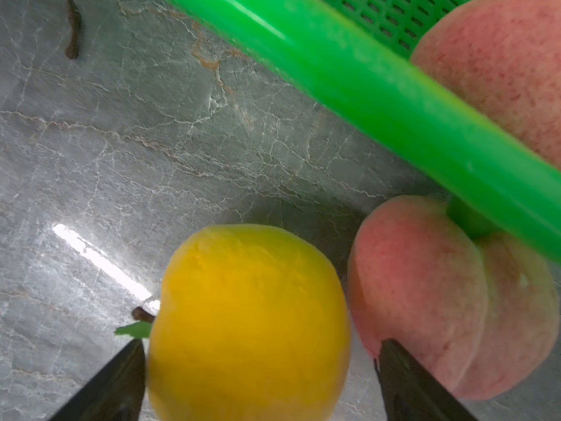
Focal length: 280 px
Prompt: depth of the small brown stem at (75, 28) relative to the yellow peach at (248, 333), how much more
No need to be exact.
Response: approximately 2 inches

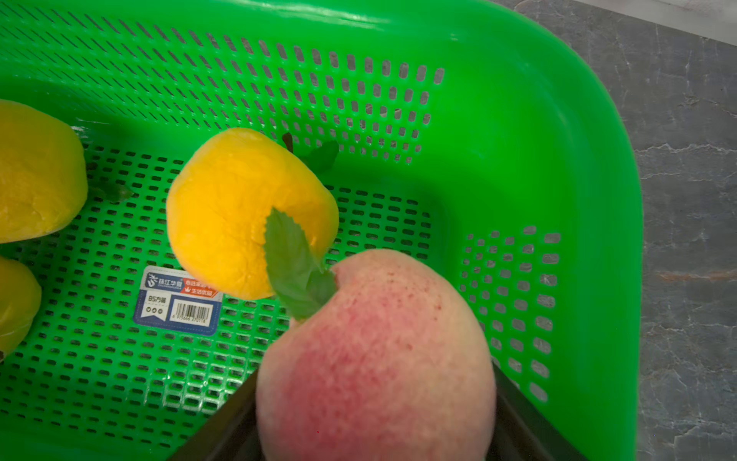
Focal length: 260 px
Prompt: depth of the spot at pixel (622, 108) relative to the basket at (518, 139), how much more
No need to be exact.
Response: approximately 3 inches

